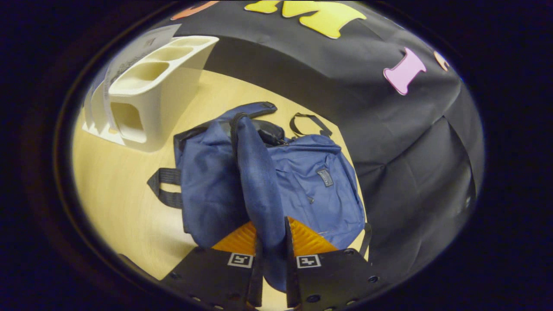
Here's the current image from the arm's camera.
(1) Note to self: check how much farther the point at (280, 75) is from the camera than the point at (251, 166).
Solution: 28.5 centimeters.
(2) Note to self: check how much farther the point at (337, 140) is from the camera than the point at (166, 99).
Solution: 39.6 centimeters.
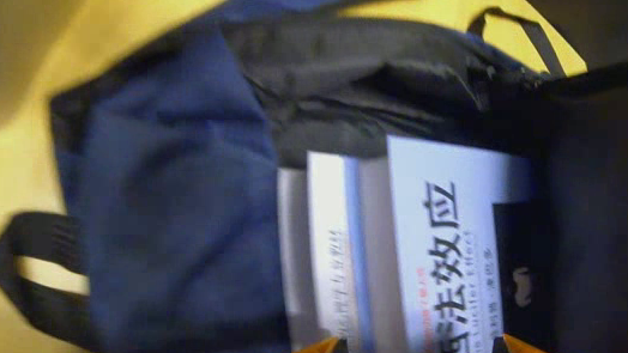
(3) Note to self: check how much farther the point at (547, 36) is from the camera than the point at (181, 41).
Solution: 21.8 centimeters.
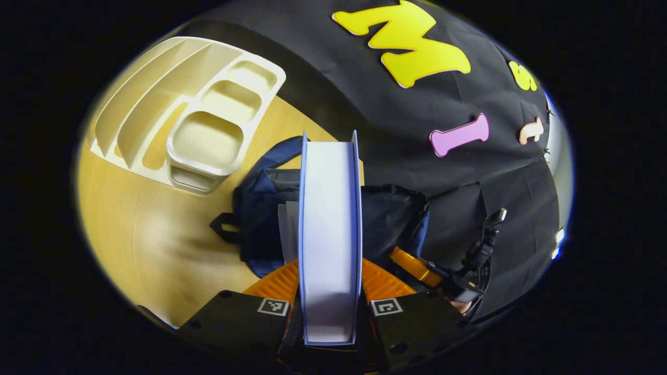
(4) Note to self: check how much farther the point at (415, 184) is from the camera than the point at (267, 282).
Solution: 55.9 centimeters.
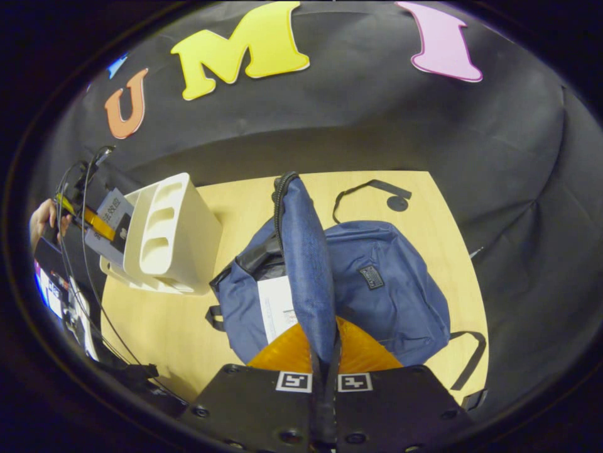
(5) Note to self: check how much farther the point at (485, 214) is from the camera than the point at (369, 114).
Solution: 11.1 centimeters.
